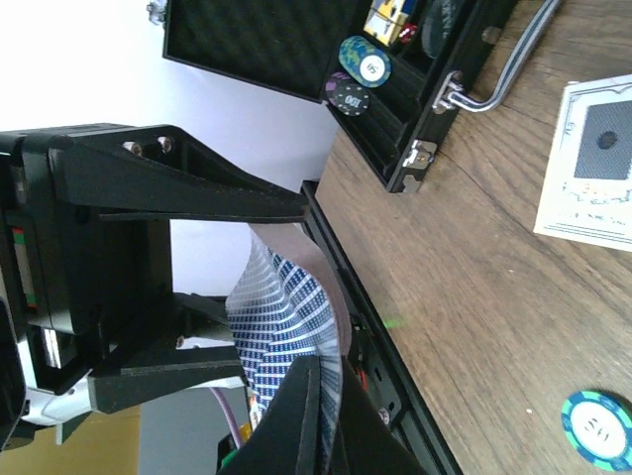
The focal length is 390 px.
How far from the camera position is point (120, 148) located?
0.125 m

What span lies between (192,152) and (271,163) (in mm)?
477

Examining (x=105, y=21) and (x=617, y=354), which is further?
(x=105, y=21)

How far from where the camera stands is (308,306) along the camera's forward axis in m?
0.101

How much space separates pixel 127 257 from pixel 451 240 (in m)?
0.262

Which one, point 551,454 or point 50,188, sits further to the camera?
point 551,454

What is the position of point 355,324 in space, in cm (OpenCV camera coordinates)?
(4.5, 10.1, 44.8)

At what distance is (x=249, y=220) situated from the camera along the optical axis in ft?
0.429

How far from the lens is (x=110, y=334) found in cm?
15.5

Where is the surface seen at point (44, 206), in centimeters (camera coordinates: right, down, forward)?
(-8.5, -1.0, 11.9)

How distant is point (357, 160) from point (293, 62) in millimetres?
148

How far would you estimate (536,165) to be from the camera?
0.861ft

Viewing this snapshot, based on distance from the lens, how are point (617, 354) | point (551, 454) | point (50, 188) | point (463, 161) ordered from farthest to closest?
point (463, 161) > point (551, 454) > point (617, 354) > point (50, 188)

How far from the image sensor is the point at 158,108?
528 mm

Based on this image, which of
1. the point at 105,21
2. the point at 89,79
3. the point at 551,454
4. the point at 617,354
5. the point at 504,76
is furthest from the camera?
the point at 89,79

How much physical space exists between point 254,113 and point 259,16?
140 millimetres

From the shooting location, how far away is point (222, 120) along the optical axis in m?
0.562

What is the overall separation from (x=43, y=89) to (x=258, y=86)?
0.888 ft

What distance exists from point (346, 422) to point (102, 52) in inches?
21.75

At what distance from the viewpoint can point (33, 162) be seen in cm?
11.6

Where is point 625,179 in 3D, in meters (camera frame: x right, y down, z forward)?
(0.157, -0.029, 0.195)

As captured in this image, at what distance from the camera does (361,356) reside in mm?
431

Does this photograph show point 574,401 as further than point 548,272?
No
